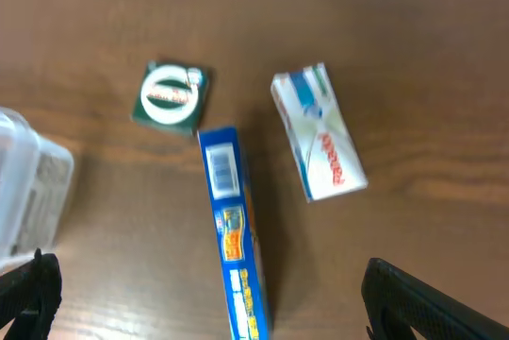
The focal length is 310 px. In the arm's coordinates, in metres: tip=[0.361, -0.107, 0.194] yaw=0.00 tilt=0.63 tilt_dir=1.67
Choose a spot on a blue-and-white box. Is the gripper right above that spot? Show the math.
Blue-and-white box: pixel (233, 227)
Where the gripper would land: (224, 255)
Error right in the image ≈ 0.006 m
Error up in the image ≈ 0.018 m
Image right, in the arm's axes = (cos(yaw), sin(yaw)) = (cos(0.00), sin(0.00)) = (1.000, 0.000)
Image up, in the arm's axes = (-sin(yaw), cos(yaw)) = (0.000, 1.000)
Move = error right × image right + error up × image up = 0.006 × (1.000, 0.000) + 0.018 × (0.000, 1.000) = (0.006, 0.018) m
Goal = tip + move = (0.361, -0.107) + (0.006, 0.018) = (0.367, -0.089) m
Distance to move = √(0.006² + 0.018²) = 0.019 m
Lined up (within 0.02 m)? 0.019 < 0.02, so yes
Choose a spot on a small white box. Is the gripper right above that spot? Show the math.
Small white box: pixel (320, 133)
Where the gripper would land: (224, 255)
Error right in the image ≈ 0.085 m
Error up in the image ≈ 0.102 m
Image right, in the arm's axes = (cos(yaw), sin(yaw)) = (cos(0.00), sin(0.00)) = (1.000, 0.000)
Image up, in the arm's axes = (-sin(yaw), cos(yaw)) = (0.000, 1.000)
Move = error right × image right + error up × image up = 0.085 × (1.000, 0.000) + 0.102 × (0.000, 1.000) = (0.085, 0.102) m
Goal = tip + move = (0.361, -0.107) + (0.085, 0.102) = (0.446, -0.005) m
Distance to move = √(0.085² + 0.102²) = 0.133 m
Lined up (within 0.02 m)? 0.133 ≥ 0.02, so no
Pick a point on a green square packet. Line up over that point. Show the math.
Green square packet: pixel (169, 94)
Where the gripper would land: (224, 255)
Error right in the image ≈ -0.056 m
Error up in the image ≈ 0.147 m
Image right, in the arm's axes = (cos(yaw), sin(yaw)) = (cos(0.00), sin(0.00)) = (1.000, 0.000)
Image up, in the arm's axes = (-sin(yaw), cos(yaw)) = (0.000, 1.000)
Move = error right × image right + error up × image up = -0.056 × (1.000, 0.000) + 0.147 × (0.000, 1.000) = (-0.056, 0.147) m
Goal = tip + move = (0.361, -0.107) + (-0.056, 0.147) = (0.305, 0.040) m
Distance to move = √((-0.056)² + 0.147²) = 0.157 m
Lined up before the move (within 0.02 m)? 0.157 ≥ 0.02, so no
